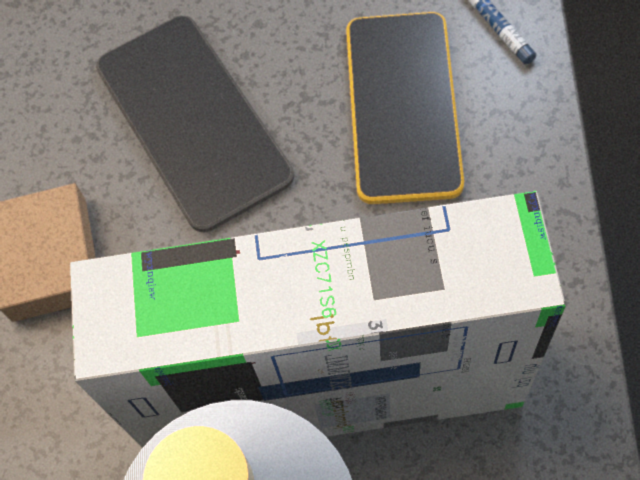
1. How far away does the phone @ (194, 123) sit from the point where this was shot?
About 69.2 centimeters
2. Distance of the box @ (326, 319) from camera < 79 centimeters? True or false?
True
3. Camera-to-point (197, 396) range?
About 49.8 centimeters
